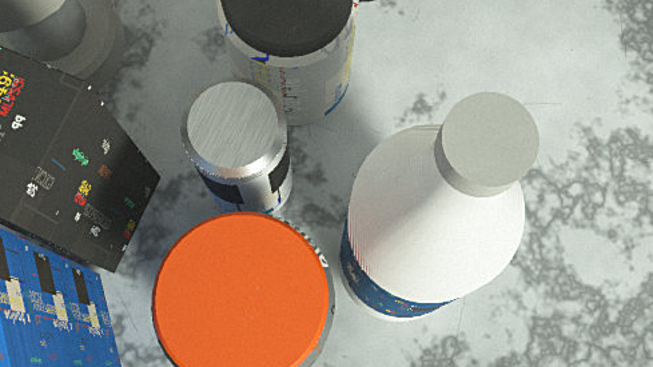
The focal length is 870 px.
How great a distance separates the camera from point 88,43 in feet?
1.79

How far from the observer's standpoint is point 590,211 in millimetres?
564

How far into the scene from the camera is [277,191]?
0.51m

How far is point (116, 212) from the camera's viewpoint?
1.648 ft

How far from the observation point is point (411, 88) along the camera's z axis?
0.58 m

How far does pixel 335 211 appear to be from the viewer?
22.13 inches

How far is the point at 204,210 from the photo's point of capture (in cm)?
56.1

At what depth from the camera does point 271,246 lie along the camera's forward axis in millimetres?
410

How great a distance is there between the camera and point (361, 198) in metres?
0.36
